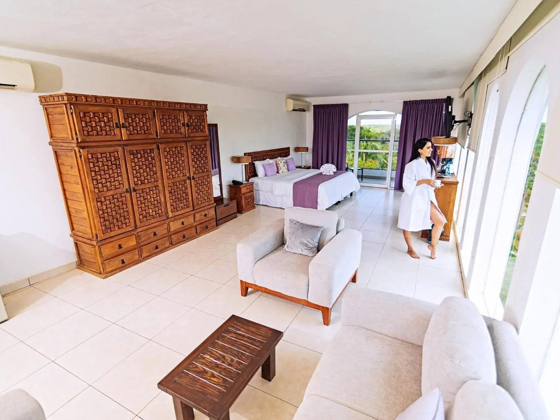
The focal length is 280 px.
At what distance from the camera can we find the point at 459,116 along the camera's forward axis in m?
6.27

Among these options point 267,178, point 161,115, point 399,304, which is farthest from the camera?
point 267,178

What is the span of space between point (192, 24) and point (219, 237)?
298cm

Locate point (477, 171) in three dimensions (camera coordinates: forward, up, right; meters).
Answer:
(3.08, 0.44, 2.21)

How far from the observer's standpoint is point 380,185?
7.81 meters

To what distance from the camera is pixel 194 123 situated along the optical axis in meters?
4.18

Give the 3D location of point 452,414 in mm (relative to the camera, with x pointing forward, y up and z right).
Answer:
(931, -690, 582)

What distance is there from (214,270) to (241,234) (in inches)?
46.0

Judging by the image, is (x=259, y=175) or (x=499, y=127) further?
(x=259, y=175)

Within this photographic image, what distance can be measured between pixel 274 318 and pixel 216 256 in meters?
1.55

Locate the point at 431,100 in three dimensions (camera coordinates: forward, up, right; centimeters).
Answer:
(659, 261, 362)

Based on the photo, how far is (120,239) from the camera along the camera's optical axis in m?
3.44

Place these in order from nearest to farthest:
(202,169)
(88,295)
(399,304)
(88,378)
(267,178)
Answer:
(399,304) < (88,378) < (88,295) < (202,169) < (267,178)

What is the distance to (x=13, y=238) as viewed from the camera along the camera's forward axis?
10.0ft

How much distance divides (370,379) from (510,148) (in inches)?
83.7

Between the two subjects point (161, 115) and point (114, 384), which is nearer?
point (114, 384)

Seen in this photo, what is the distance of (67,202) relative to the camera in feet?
11.1

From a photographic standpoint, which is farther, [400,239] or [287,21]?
[400,239]

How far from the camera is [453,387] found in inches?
40.8

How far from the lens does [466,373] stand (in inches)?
40.6

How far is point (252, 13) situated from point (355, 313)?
2.13 m

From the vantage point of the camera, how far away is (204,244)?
4.23 metres

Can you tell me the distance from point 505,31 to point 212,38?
7.58ft
